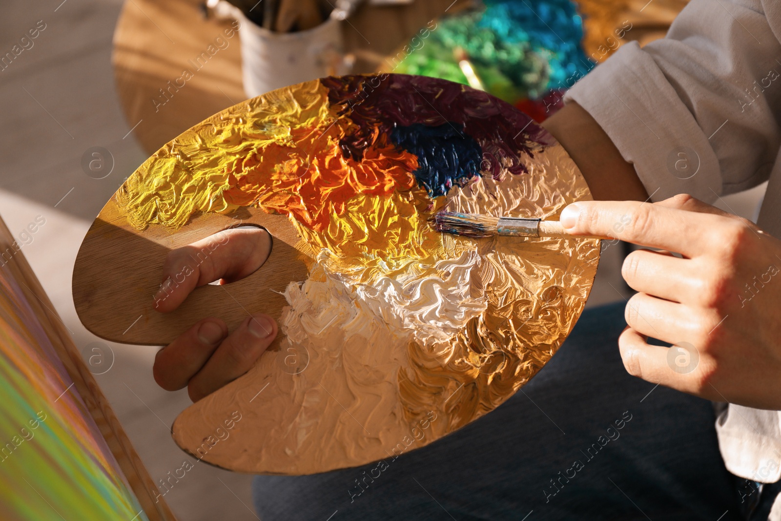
measured depth of the oval artist palette seen at (351, 265) (cm)	39.6
3D dist the point at (740, 87) to the oval artist palette seen at (351, 265) (cm)	26.8
depth reading for the point at (698, 161) (cm)	43.4
Euclidean distance the point at (769, 328) to the point at (729, 38) (cm)	18.6
